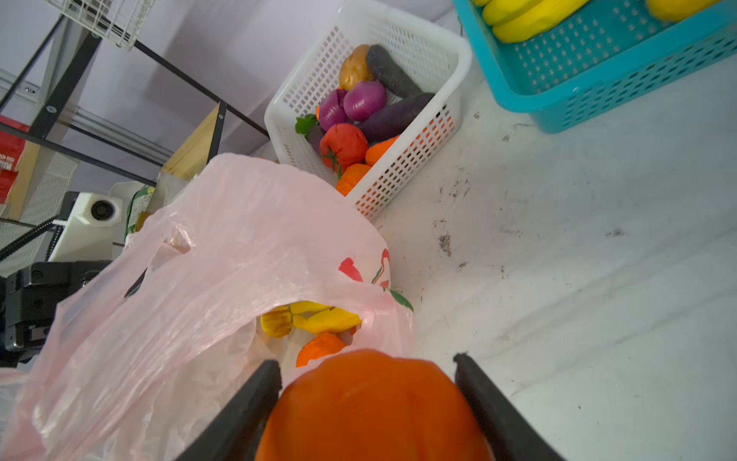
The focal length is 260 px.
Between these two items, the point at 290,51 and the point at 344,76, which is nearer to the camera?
the point at 344,76

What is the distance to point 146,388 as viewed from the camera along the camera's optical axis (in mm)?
108

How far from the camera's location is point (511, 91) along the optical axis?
0.218 meters

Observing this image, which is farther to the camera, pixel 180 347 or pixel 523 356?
pixel 523 356

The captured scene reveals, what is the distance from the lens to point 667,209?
21.5 centimetres

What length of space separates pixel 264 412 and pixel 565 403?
25.8 centimetres

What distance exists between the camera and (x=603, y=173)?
0.813 ft

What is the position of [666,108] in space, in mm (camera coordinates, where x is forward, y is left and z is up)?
(235, -276, 97)

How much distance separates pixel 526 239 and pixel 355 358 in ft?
0.829

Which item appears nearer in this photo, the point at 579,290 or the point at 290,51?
the point at 579,290

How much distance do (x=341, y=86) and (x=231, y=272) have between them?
1.411ft

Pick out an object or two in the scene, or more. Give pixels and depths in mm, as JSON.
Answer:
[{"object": "round orange fruit", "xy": [371, 408], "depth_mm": 73}]

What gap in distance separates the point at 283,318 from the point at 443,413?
30.7cm

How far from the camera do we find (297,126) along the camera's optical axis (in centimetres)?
52.8

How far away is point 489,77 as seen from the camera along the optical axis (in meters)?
0.234

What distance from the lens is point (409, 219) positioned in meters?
0.365

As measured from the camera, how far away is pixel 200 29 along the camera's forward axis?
50.0cm

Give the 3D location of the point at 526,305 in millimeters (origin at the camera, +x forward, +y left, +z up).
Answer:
(253, -159, -76)
